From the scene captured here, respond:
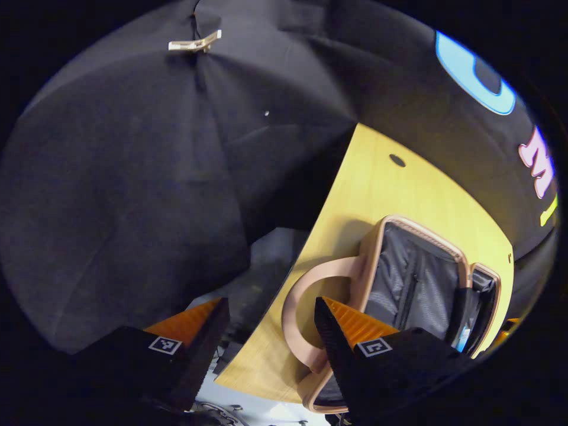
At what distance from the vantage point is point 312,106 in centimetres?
45.7

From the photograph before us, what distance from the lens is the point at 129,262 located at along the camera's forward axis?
0.355 meters

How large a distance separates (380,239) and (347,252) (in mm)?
72

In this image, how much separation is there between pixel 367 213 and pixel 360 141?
0.282 m

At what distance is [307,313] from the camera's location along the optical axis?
21.0 cm

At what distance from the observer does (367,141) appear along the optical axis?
0.489 meters

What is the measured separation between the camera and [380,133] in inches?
20.63

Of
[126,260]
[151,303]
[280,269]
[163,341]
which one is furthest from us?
[280,269]

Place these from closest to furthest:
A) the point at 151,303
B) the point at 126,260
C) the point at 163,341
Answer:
the point at 163,341 < the point at 126,260 < the point at 151,303

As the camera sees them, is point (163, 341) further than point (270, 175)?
No

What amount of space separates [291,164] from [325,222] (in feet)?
1.231

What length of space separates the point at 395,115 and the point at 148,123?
613 mm

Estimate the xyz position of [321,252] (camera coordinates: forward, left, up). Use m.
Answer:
(0.274, -0.056, -0.066)

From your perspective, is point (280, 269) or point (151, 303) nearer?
point (151, 303)

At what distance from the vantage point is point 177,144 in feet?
1.019

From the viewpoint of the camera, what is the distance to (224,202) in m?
0.480

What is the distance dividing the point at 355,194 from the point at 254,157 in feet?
0.979

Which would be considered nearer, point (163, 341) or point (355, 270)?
point (163, 341)

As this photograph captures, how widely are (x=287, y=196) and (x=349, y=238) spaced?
47.3 centimetres

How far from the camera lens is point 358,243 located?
0.295m

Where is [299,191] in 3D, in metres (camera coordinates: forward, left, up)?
(0.769, -0.061, 0.096)

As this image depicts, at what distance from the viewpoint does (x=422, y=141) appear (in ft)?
1.375

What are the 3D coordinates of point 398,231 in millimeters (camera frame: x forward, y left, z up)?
(251, -173, -30)
